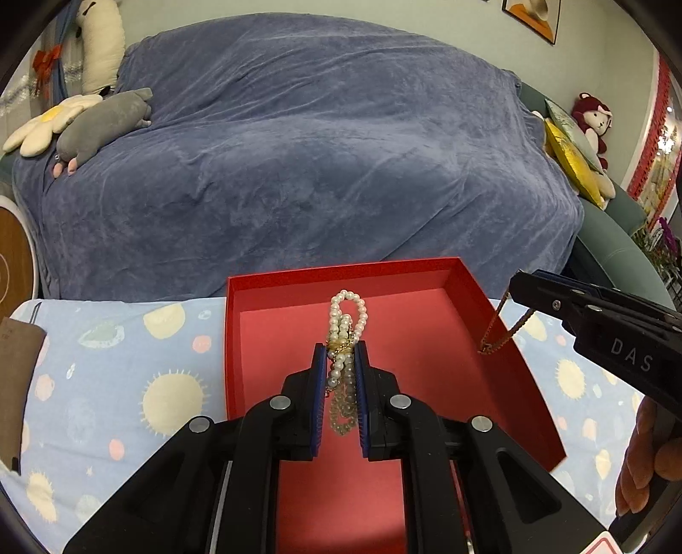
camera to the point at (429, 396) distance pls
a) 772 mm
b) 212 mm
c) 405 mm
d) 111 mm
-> b
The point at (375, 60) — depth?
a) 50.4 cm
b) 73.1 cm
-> b
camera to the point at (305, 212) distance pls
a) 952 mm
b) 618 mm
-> b
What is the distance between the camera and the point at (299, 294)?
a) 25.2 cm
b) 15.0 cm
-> a
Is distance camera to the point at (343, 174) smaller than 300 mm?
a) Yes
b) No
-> b
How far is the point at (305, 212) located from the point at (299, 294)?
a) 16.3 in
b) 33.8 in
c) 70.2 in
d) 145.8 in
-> a
